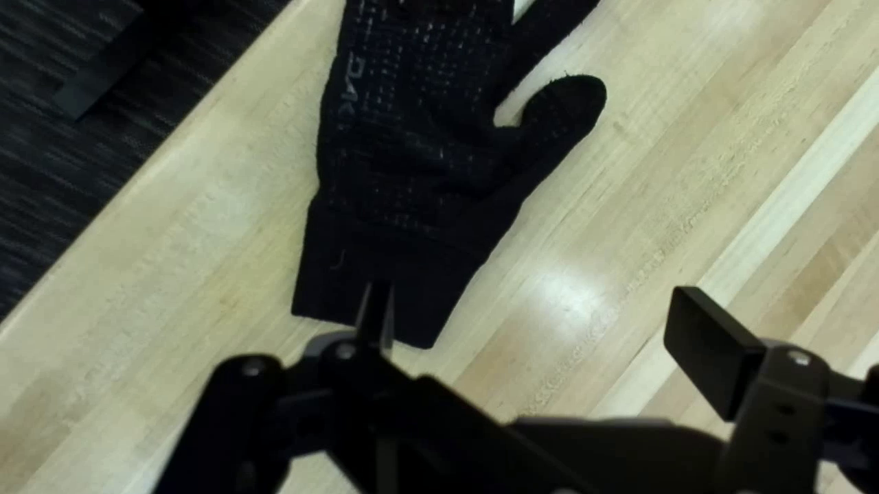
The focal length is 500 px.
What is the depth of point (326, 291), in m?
0.23
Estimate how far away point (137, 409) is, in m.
0.23
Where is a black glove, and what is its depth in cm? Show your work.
Location: (428, 173)
Edge pixels: (317, 146), (543, 178)
Apparent size = sqrt((543 - 317)**2 + (178 - 146)**2) = 228 px
Real size ~ 10.7 cm
Distance = focal length * real size / apparent size = 500 * 10.7 / 228 = 23.5 cm
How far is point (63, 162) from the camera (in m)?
0.92
